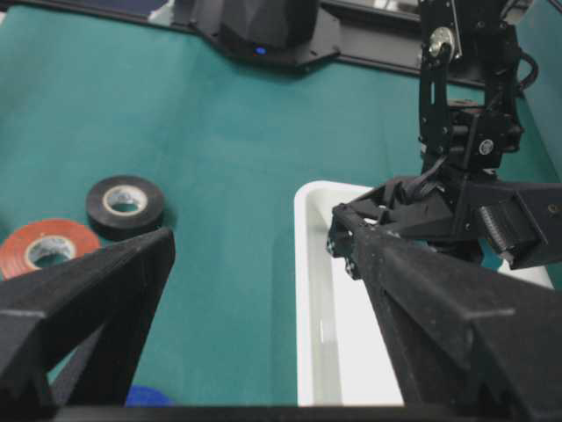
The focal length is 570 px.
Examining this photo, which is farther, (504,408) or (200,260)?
(200,260)

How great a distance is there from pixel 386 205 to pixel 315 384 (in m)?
0.13

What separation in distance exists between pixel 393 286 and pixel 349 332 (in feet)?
1.09

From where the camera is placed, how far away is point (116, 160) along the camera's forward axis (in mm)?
531

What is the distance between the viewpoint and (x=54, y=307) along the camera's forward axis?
0.09m

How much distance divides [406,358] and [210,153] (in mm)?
462

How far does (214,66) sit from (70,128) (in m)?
0.20

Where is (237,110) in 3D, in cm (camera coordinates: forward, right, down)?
(62.1, -4.5, -11.8)

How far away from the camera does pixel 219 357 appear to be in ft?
1.34

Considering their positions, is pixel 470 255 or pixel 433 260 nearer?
pixel 433 260

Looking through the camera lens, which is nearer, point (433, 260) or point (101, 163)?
point (433, 260)

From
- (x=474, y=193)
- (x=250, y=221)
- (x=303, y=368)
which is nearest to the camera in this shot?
(x=474, y=193)

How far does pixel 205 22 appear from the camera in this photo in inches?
27.78

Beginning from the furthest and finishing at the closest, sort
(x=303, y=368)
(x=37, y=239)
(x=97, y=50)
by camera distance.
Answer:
(x=97, y=50)
(x=37, y=239)
(x=303, y=368)

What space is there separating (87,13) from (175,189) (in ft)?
1.05

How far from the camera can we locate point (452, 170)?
0.35 metres

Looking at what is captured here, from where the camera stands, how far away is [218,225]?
0.50 m

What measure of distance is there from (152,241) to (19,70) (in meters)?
0.55

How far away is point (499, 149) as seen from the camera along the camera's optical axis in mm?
349

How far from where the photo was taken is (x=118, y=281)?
0.377ft

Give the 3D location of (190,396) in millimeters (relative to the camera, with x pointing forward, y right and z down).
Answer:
(384, -60, 119)

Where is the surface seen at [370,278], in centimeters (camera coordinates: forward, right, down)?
(14.4, 2.3, 1.5)

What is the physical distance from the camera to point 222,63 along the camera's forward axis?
681mm
